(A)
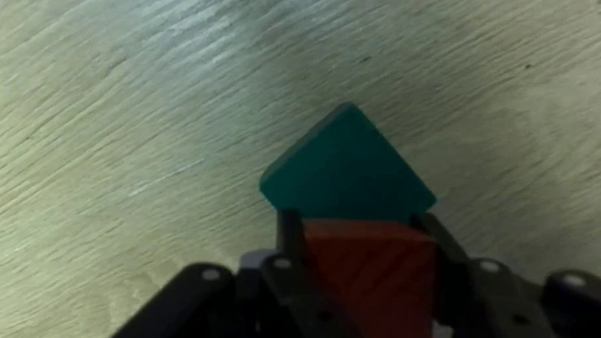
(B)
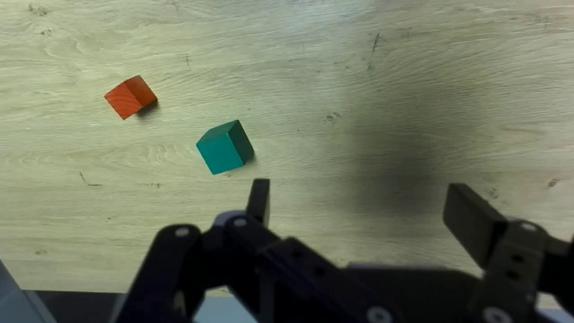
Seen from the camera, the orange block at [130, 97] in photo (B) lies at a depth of 42.1 cm.
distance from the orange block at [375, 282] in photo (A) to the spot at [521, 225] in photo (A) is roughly 12.7 cm
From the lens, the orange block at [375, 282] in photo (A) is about 14.3 cm away.
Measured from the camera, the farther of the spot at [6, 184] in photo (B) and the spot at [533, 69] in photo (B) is the spot at [6, 184] in photo (B).
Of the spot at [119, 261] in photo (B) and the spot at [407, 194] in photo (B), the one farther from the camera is the spot at [119, 261] in photo (B).
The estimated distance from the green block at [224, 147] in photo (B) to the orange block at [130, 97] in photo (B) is 13.6 cm.
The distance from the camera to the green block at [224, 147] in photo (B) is 42.1 cm.
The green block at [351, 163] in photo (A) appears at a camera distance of 18.4 cm.
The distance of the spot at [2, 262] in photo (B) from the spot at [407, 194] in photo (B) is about 80.6 cm.
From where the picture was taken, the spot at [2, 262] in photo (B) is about 68.1 cm away.
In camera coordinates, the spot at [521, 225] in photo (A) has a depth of 23.9 cm.
